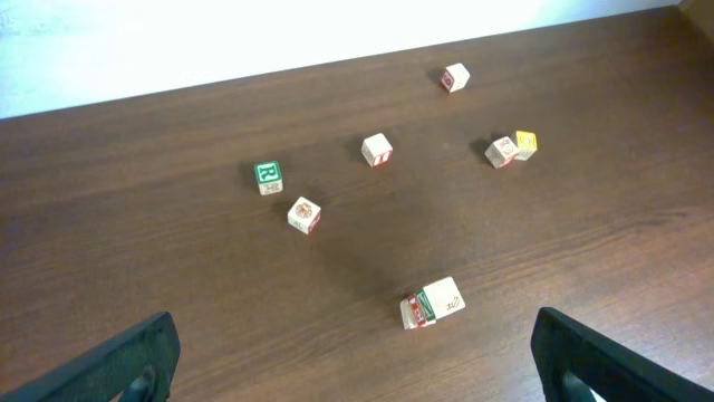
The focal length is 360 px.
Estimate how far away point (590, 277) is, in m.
0.49
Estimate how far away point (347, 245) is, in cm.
46.4
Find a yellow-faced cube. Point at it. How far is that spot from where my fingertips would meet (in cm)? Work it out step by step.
Where the fingertips would meet: pixel (354, 330), depth ≈ 9.5 cm
Yellow-faced cube: pixel (524, 139), depth ≈ 53.9 cm
Ahead = object depth − fingertip depth = 53.9 − 9.5 = 44.4 cm
Right of the fingertips ≈ 25.0 cm
Down from the fingertips ≈ -12.7 cm
Total distance = √(ahead² + right² + down²) = √(44.4² + 25.0² + (-12.7)²) = 52.5 cm
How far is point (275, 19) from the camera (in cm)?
49.6
